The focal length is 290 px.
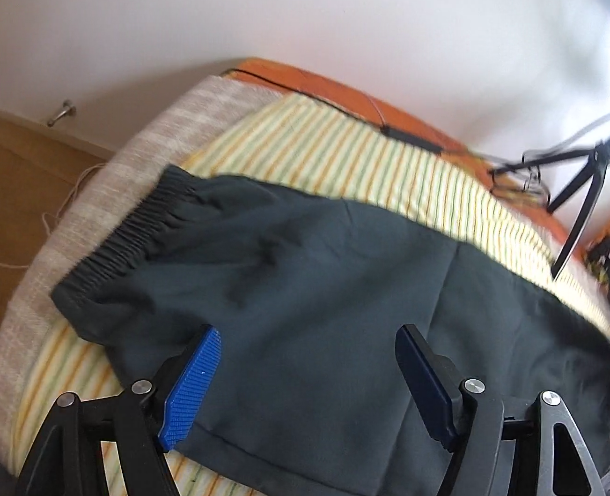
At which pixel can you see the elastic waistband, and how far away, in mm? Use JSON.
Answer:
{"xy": [126, 240], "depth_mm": 128}

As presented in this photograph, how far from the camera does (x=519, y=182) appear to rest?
339mm

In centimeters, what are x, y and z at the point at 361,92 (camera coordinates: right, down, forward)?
(7.3, -20.2, 33.1)

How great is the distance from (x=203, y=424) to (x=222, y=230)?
3.75 inches

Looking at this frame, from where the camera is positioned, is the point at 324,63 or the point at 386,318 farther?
the point at 324,63

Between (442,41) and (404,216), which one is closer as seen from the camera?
(404,216)

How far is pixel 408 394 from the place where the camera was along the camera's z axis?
0.132 meters

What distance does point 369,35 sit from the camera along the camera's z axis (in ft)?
0.886

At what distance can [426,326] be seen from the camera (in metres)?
0.154

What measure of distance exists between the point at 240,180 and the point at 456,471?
17.4 cm

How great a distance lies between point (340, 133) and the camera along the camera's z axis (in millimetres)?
245

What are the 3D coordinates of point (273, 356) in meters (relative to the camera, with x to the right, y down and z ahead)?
(-0.015, 0.051, 0.129)

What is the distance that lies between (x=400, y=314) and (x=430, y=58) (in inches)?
11.93

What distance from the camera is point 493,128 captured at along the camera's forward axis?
11.91 inches

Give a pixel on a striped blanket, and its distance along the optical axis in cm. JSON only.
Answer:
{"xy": [351, 161], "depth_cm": 22.7}

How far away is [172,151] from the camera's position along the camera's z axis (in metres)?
0.193

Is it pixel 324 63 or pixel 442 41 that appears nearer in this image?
pixel 442 41

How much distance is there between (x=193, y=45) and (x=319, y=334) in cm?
42.7

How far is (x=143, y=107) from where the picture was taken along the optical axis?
1.434ft
